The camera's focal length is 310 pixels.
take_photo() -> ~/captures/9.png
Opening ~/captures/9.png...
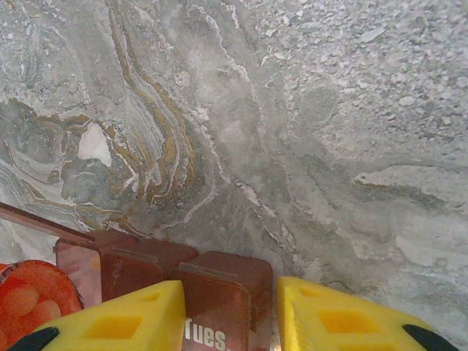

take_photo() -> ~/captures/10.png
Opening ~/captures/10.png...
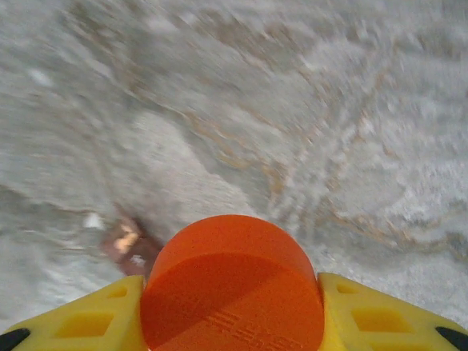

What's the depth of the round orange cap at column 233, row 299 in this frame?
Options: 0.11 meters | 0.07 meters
0.07 meters

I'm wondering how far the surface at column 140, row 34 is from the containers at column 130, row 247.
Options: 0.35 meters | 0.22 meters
0.22 meters

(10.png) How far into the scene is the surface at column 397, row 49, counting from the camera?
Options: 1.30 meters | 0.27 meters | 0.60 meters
0.27 meters

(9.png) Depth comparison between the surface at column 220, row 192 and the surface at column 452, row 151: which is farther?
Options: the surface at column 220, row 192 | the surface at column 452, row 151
the surface at column 220, row 192

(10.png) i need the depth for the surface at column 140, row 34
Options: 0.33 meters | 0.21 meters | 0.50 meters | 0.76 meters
0.33 meters

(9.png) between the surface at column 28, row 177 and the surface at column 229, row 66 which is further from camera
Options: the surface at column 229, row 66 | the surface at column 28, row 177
the surface at column 28, row 177

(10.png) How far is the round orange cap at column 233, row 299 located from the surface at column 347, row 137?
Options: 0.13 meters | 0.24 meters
0.24 meters

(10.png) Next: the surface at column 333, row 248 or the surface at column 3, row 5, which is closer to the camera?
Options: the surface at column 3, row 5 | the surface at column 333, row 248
the surface at column 333, row 248

